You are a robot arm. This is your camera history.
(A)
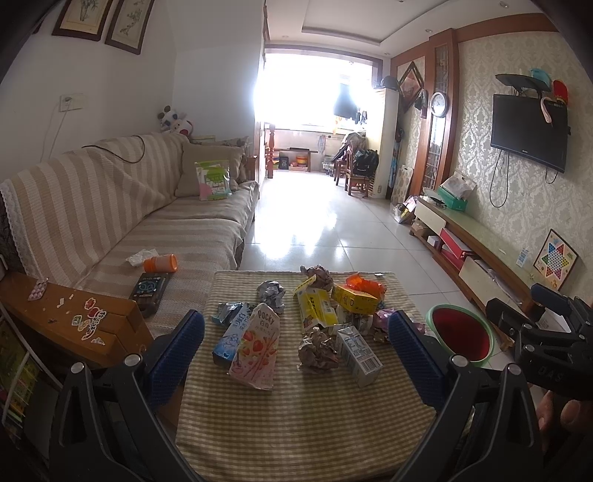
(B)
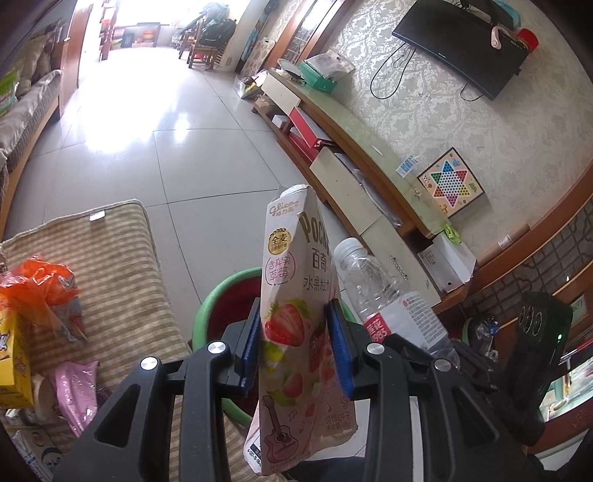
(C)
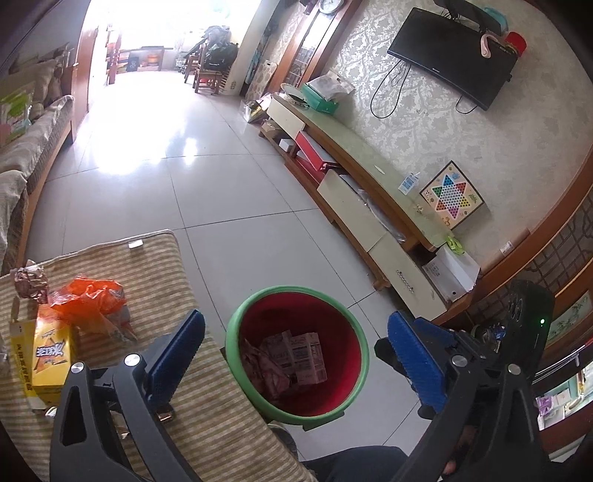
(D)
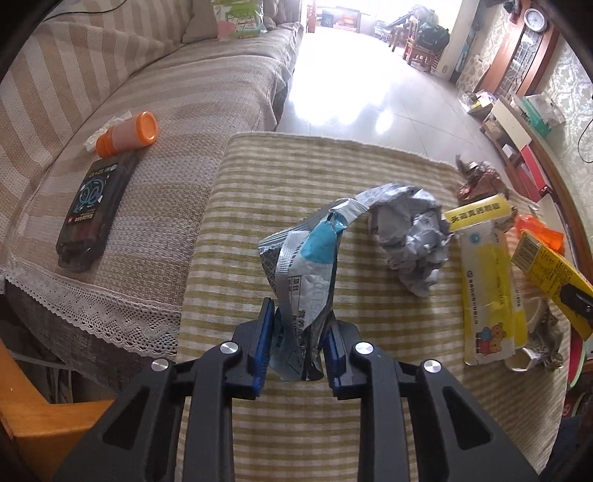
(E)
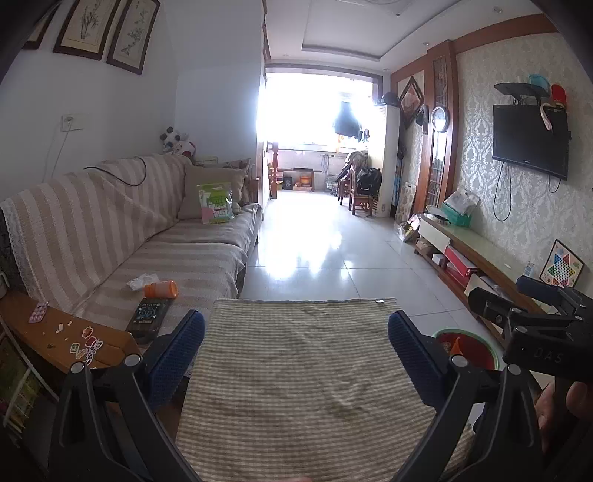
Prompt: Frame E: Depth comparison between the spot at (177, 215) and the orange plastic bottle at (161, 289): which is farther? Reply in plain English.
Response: The spot at (177, 215) sits farther back.

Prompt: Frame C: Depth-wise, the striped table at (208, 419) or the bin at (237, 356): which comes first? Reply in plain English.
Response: The striped table is closer to the camera.

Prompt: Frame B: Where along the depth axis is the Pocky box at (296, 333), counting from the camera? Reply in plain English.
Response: Roughly 3.7 inches from the viewpoint.

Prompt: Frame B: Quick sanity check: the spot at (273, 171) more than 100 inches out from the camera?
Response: no

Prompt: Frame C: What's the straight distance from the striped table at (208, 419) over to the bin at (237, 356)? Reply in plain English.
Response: That's roughly 3.8 inches.

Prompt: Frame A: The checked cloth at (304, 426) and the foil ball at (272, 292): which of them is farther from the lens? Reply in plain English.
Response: It would be the foil ball.

